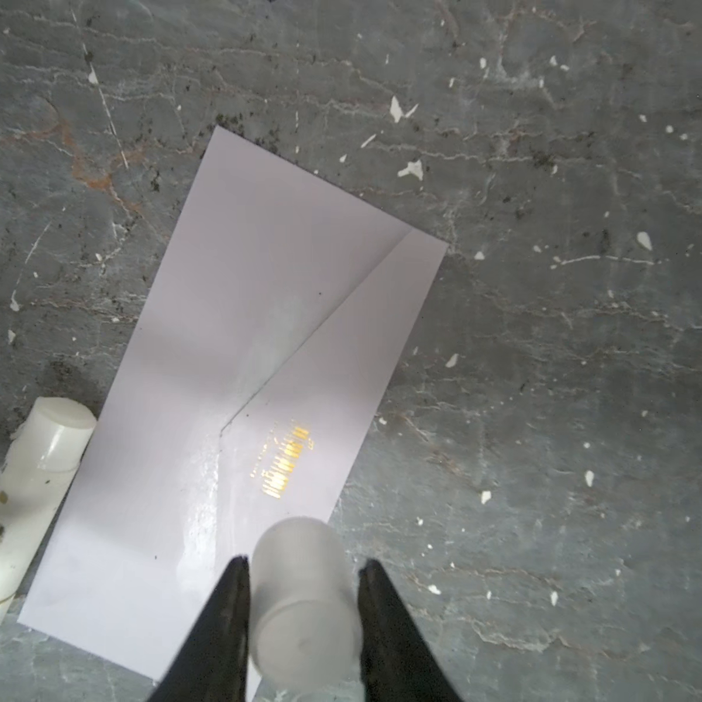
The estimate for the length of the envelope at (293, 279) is 0.22 m.
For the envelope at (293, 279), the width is 0.11 m.
